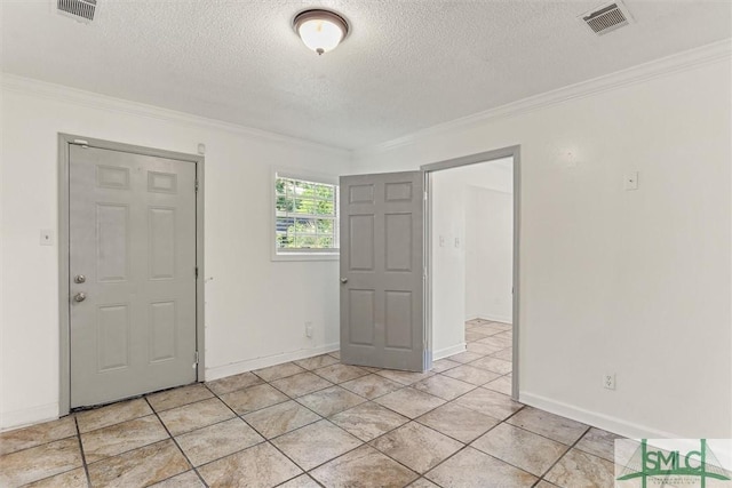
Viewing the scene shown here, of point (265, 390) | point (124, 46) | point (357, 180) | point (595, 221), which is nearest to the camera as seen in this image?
point (124, 46)

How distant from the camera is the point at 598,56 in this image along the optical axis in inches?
91.7

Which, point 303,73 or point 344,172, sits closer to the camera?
point 303,73

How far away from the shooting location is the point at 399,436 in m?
2.51

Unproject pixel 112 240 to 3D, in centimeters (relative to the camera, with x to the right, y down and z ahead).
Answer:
(-207, -3, 304)

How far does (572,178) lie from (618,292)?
871 millimetres

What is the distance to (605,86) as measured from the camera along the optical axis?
2607 millimetres

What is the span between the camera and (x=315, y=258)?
4355 millimetres

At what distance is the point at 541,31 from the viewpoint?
206cm

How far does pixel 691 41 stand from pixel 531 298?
1912 millimetres

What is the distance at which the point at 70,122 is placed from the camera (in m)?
2.86

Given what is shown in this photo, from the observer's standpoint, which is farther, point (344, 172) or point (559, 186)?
point (344, 172)

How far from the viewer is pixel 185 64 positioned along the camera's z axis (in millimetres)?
2436

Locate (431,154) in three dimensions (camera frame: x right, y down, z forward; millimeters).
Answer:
(671, -910, 3795)

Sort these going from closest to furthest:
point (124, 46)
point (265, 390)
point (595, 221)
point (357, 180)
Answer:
1. point (124, 46)
2. point (595, 221)
3. point (265, 390)
4. point (357, 180)

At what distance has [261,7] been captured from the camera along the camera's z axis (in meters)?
1.85

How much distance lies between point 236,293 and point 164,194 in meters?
1.14

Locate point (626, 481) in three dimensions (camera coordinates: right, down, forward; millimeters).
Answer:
(1416, 1295, 2025)

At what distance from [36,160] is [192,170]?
3.57 ft

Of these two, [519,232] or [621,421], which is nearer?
[621,421]

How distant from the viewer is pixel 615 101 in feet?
8.48

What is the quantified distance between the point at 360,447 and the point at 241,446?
762mm

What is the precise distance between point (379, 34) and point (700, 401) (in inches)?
113
